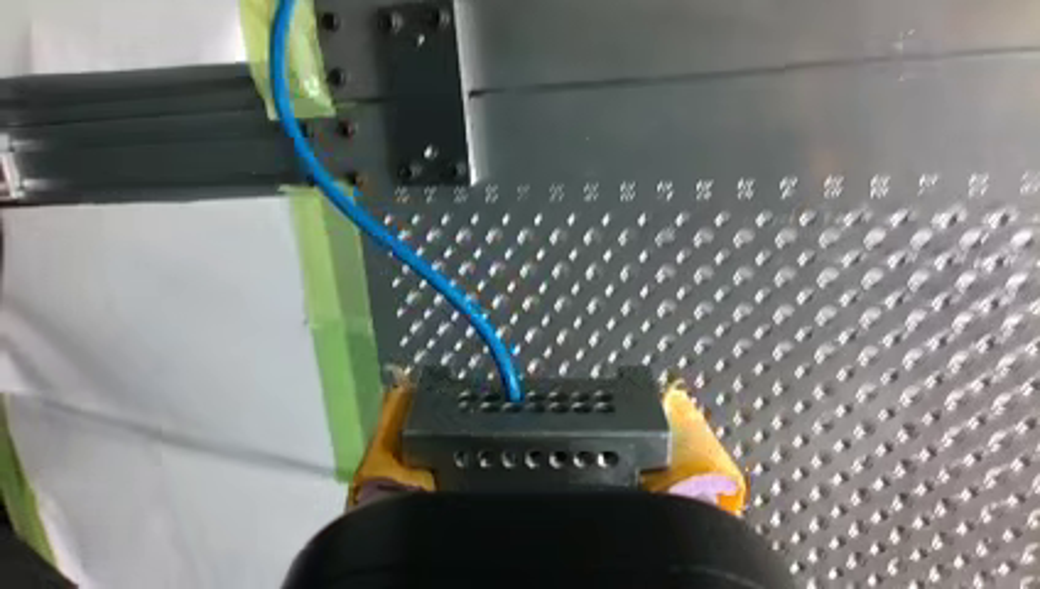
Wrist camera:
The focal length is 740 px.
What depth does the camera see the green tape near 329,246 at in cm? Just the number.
47.7
